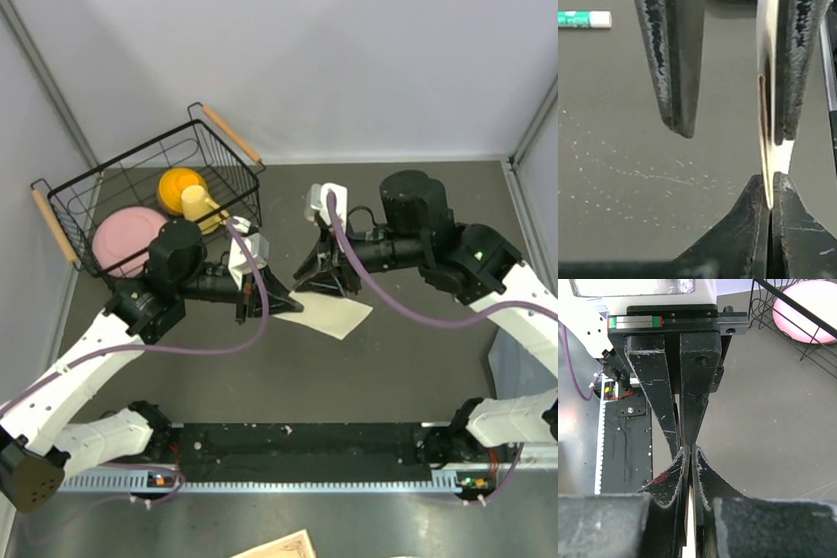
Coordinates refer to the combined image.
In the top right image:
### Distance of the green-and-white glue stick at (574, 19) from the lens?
~0.579 meters

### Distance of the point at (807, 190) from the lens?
~0.471 meters

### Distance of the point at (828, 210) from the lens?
~0.458 meters

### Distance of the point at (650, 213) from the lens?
~0.465 meters

